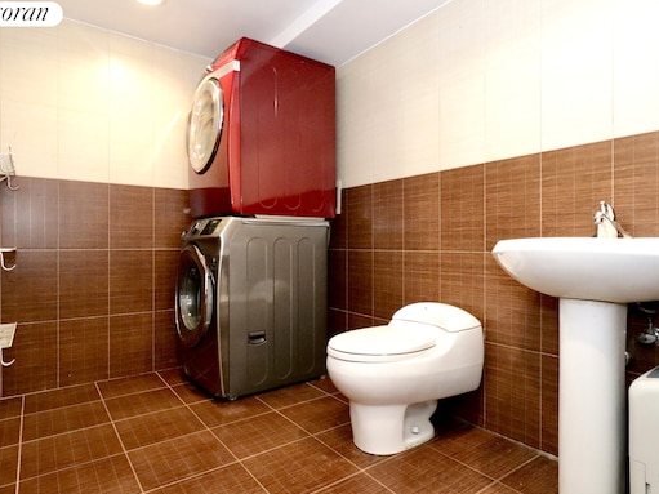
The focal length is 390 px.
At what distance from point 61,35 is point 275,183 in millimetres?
1520

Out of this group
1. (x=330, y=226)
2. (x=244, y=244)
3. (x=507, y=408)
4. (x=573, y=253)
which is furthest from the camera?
(x=330, y=226)

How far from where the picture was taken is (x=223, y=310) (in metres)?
2.07

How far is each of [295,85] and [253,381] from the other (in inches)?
68.2

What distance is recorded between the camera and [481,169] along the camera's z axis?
71.0 inches

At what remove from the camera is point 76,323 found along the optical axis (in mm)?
2369

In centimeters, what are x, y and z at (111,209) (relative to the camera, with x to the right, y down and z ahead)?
(-136, -23, 248)

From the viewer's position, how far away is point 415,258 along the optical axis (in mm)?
2110

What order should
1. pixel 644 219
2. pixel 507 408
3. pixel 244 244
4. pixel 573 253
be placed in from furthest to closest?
pixel 244 244 > pixel 507 408 > pixel 644 219 > pixel 573 253

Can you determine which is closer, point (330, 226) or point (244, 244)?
point (244, 244)

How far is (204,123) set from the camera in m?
2.36

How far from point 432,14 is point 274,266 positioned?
1570mm

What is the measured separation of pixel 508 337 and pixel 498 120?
37.6 inches

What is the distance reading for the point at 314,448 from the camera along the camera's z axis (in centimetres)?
166

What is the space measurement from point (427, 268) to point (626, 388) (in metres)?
0.95

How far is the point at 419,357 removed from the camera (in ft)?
5.22

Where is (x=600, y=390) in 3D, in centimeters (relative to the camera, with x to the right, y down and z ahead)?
(82, 43, 117)

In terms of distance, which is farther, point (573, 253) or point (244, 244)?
point (244, 244)

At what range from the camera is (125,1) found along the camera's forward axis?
217 cm

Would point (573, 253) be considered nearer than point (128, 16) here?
Yes

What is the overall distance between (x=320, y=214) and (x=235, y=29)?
4.10 feet

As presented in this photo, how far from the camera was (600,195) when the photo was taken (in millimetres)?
1422

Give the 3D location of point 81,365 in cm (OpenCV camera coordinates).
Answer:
(-149, 72, 238)
